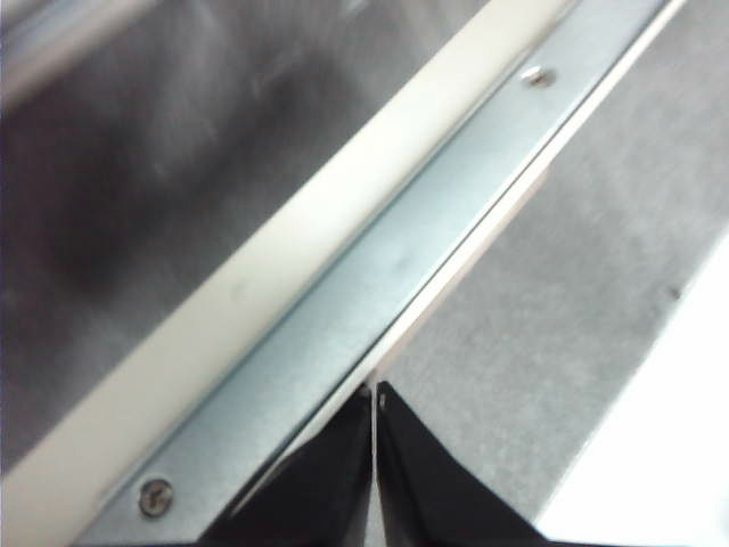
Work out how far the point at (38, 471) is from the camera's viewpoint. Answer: 10.4 centimetres
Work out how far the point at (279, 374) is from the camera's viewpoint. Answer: 10.4 centimetres
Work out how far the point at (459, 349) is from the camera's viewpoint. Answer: 26.3 centimetres
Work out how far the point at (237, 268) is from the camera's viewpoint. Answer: 11.8 centimetres
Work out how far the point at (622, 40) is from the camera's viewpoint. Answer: 12.3 centimetres
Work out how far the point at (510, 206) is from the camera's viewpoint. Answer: 11.5 centimetres
